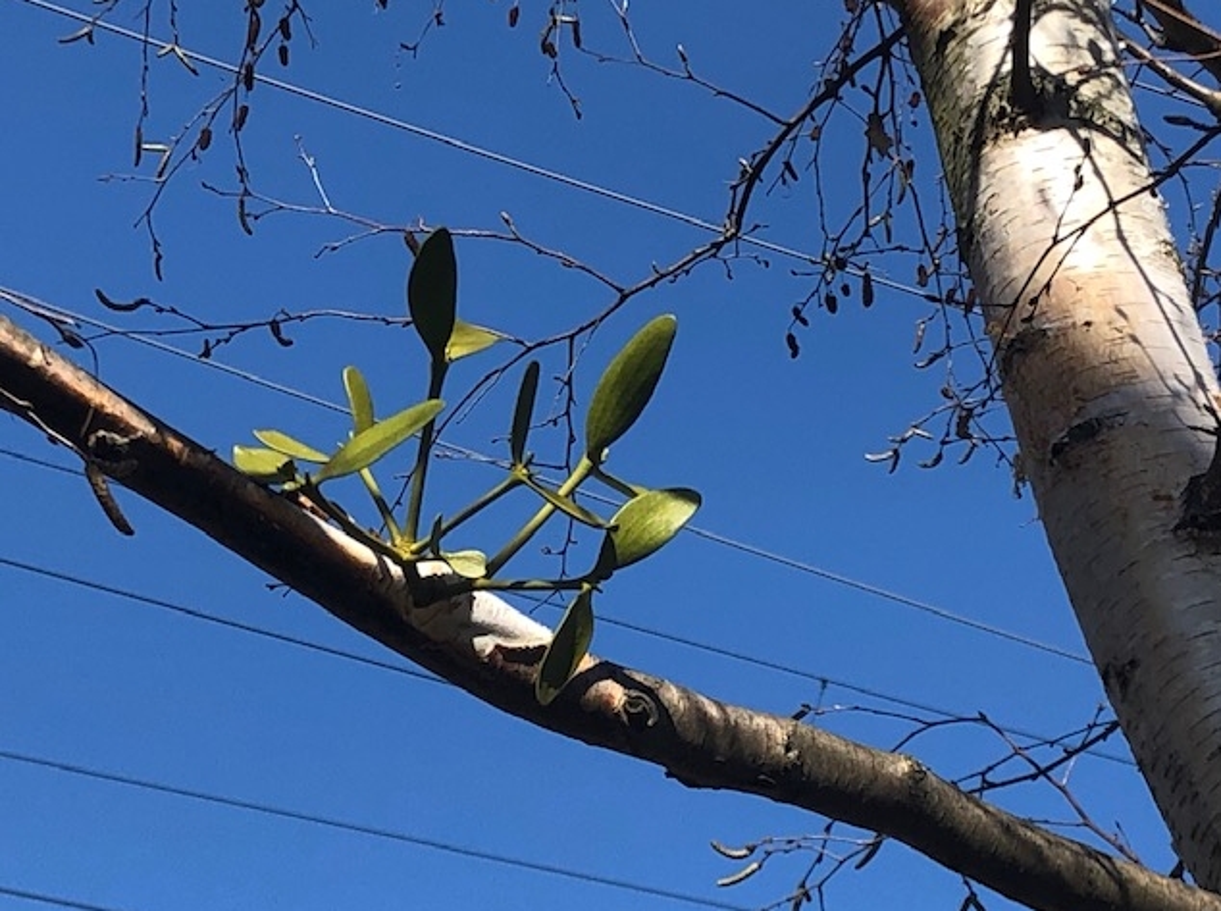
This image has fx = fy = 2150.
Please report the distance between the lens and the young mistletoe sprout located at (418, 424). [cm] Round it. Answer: Approximately 57 cm.
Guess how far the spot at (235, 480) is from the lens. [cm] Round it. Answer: Estimated at 54 cm.
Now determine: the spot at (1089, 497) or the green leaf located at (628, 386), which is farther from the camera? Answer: The spot at (1089, 497).
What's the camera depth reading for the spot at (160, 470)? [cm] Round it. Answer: Somewhere near 54 cm.
